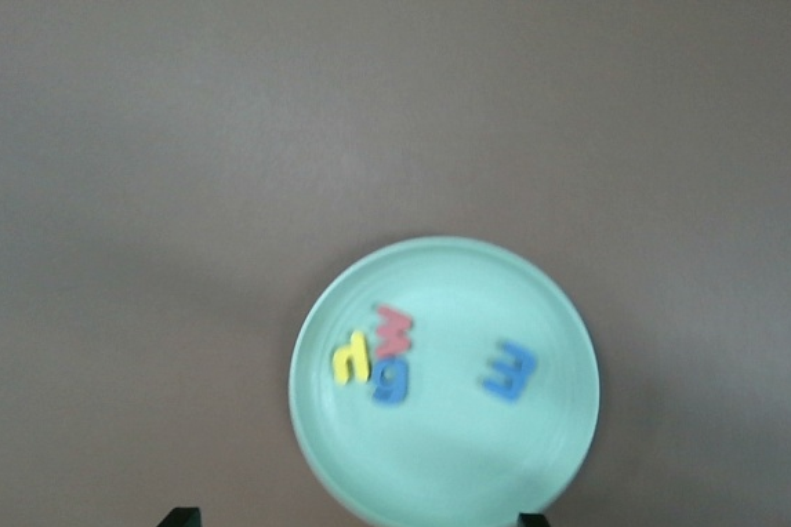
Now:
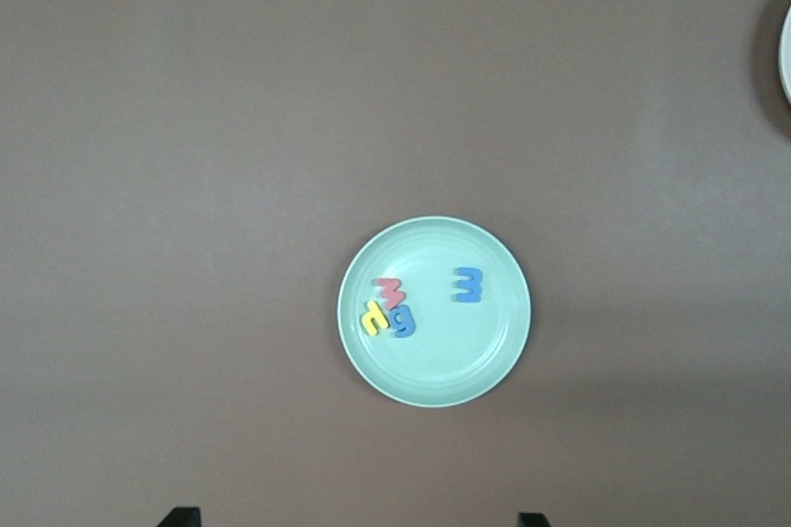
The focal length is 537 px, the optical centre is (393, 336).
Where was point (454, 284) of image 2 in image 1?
[490, 362]
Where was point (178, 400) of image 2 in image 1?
[42, 351]
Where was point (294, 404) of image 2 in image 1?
[195, 427]
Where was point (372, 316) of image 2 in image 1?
[350, 354]
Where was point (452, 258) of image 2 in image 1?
[500, 320]
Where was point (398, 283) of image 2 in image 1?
[408, 323]
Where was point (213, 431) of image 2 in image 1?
[73, 412]
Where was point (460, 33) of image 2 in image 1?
out of view
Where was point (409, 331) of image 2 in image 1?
[394, 400]
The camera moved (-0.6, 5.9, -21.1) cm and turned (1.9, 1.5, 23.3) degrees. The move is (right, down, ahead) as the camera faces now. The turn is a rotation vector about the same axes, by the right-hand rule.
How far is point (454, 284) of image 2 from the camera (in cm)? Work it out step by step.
Same point in image 1: (490, 362)
Lens distortion: small
Without the rotation = (490, 362) rotated by (-1.9, -1.5, -23.3) degrees = (482, 342)
Shift in y = 342 − 284 = 58 px
Pixels from centre = 342 − 336 = 6 px
Depth = (focal length × move down − pixels from centre × move ahead) / shift = (537 × 5.9 − 6 × (-21.1)) / 58 = (3168.3 − (-126.6)) / 58 = 3294.9 / 58 = 56.8 cm
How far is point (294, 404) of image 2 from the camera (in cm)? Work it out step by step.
Same point in image 1: (195, 427)
Lens distortion: small
Without the rotation = (195, 427) rotated by (-1.9, -1.5, -23.3) degrees = (234, 521)
Shift in y = 521 − 404 = 117 px
Pixels from centre = 521 − 336 = 185 px
Depth = (focal length × move down − pixels from centre × move ahead) / shift = (537 × 5.9 − 185 × (-21.1)) / 117 = (3168.3 − (-3903.5)) / 117 = 7071.8 / 117 = 60.4 cm
